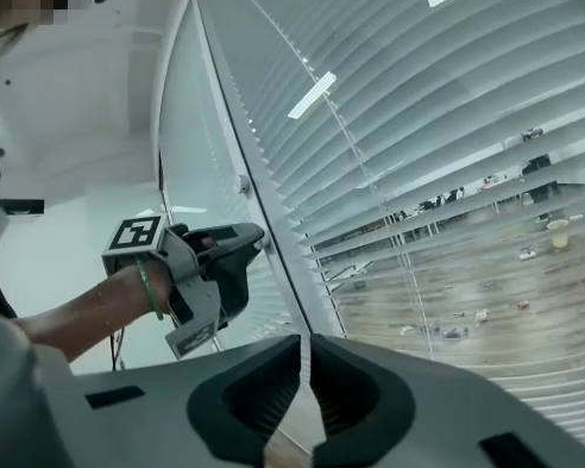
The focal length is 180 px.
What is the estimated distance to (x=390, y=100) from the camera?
13.8cm

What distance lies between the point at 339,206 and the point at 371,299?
119 millimetres

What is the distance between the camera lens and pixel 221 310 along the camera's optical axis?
20.5cm

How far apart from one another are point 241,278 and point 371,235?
181 millimetres

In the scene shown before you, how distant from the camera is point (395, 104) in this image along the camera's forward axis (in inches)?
5.34

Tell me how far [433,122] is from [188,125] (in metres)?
0.77

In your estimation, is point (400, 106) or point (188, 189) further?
point (188, 189)

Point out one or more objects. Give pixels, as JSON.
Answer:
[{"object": "blinds", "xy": [482, 101]}]

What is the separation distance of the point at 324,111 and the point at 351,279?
0.21m

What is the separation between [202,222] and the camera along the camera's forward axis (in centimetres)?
63.5

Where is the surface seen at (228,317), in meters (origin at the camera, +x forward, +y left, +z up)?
(0.211, 0.083, -0.106)

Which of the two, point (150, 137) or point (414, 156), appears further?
point (150, 137)

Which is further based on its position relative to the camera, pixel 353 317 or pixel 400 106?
pixel 353 317

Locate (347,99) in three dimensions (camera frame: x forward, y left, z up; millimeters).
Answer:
(170, -58, 149)

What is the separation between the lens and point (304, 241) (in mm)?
266

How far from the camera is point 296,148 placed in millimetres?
240

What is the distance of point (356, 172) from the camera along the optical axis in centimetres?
18.4

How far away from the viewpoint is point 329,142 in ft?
0.66
